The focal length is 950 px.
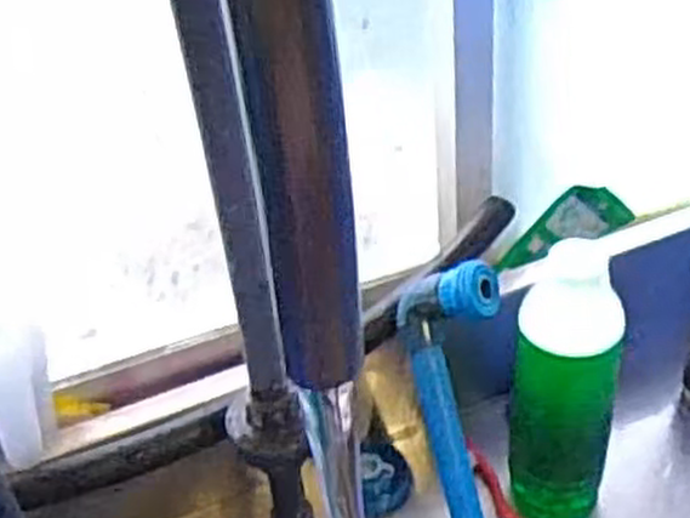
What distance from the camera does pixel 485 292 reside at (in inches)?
22.47

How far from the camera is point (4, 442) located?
0.52 metres

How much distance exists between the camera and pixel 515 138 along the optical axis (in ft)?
2.38

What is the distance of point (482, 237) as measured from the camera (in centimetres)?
66.4

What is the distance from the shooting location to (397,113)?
27.67 inches

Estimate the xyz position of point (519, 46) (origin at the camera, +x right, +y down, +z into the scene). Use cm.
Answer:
(12.8, -15.5, 68.4)

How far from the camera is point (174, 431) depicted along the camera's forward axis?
578mm

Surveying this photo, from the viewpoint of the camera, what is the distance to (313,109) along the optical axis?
0.18m

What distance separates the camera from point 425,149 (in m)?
0.72

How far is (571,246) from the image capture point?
526mm
